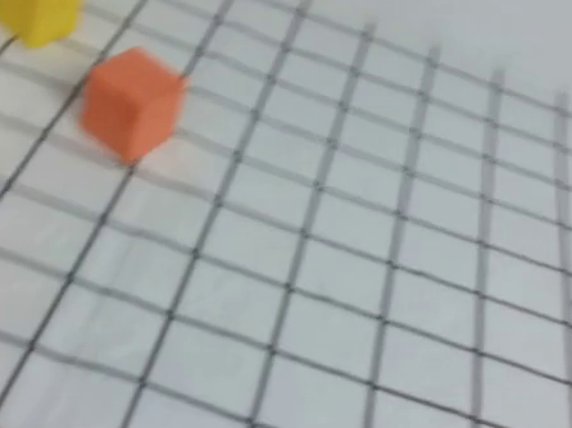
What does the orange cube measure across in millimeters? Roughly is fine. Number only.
50

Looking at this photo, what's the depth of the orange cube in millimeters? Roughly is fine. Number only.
352

